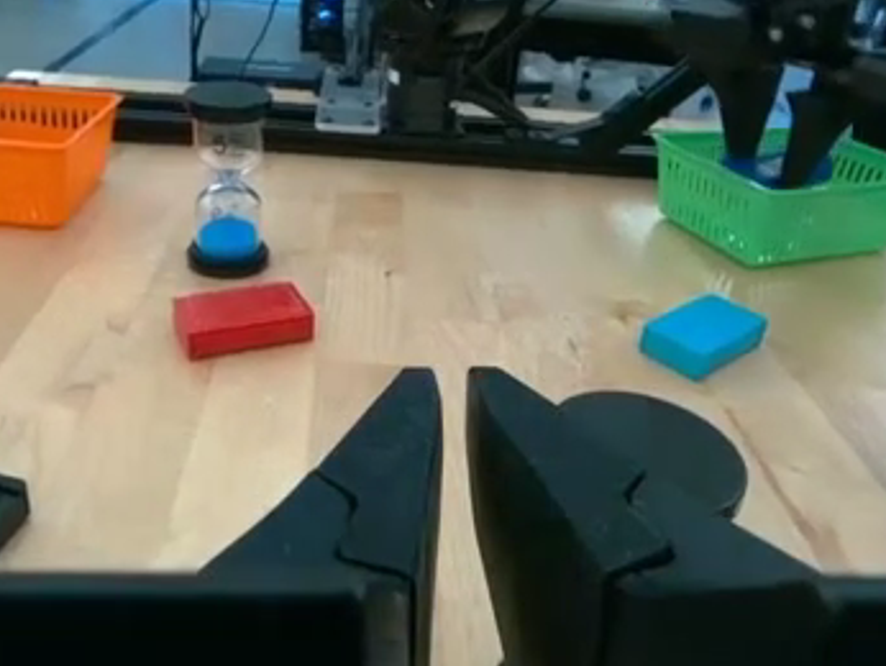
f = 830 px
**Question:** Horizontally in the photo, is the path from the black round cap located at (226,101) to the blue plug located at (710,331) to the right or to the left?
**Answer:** right

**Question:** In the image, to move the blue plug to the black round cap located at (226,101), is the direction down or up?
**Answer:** up

